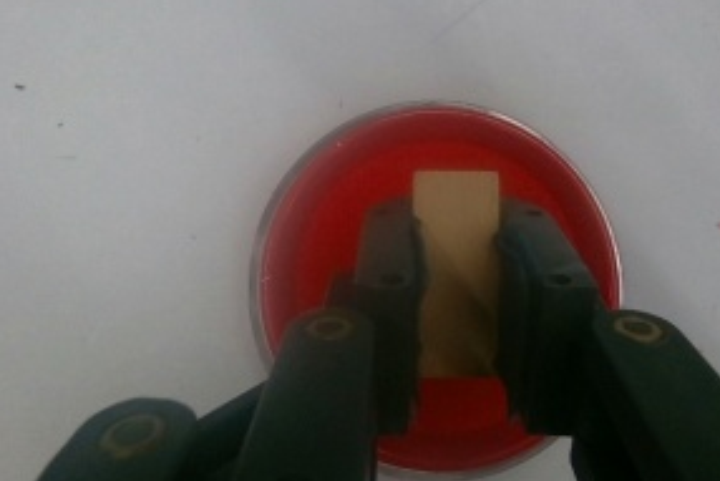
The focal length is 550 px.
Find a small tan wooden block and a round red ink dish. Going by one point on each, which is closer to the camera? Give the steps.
Small tan wooden block: at (454, 195), depth ~ 9.6 cm
Round red ink dish: at (409, 137), depth ~ 11.8 cm
Comparison: 9.6 < 11.8
Answer: small tan wooden block
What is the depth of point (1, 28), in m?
0.124
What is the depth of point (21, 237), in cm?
11.9
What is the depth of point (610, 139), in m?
0.137
